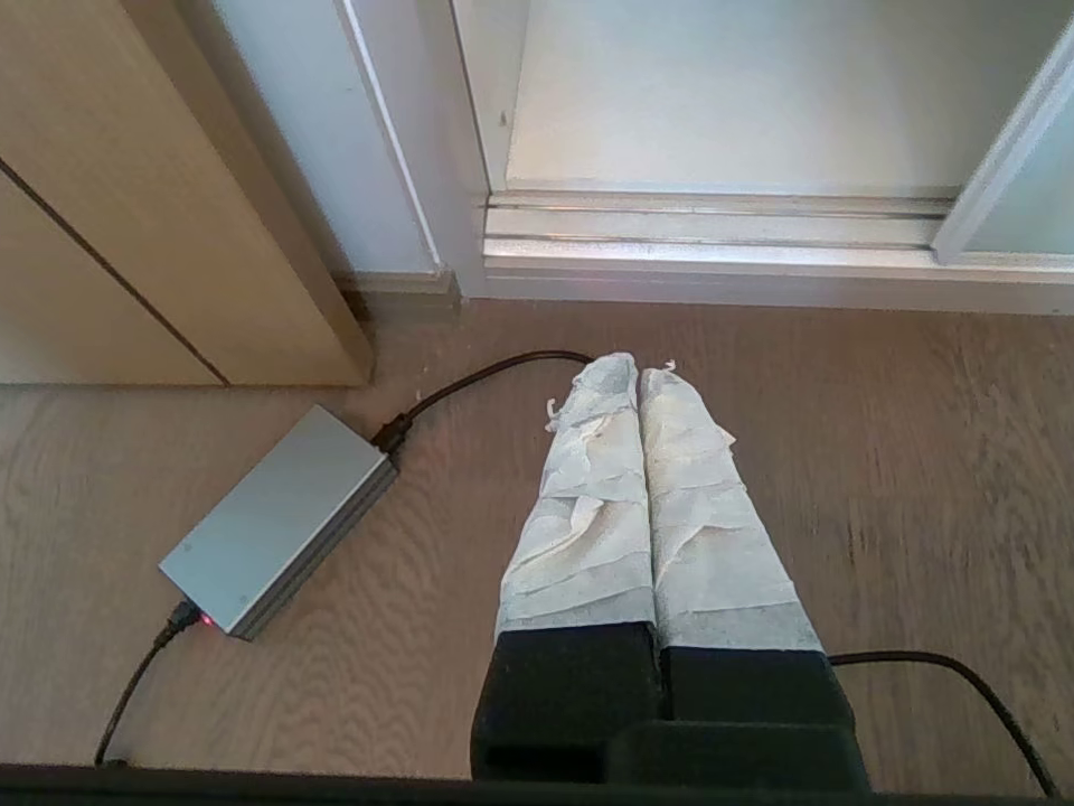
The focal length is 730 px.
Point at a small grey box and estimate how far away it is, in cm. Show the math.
Pixel: (250, 552)
Opposite edges: (200, 607), (360, 438)
Size in pixels = sqrt((360 - 200)^2 + (607 - 438)^2) = 233 px
True size ≈ 20.6 cm
Depth = focal length * true size / size in pixels = 730 * 20.6 / 233 = 64.5 cm
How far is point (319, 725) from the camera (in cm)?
66.1
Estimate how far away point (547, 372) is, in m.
0.81
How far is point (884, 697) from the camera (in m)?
0.66
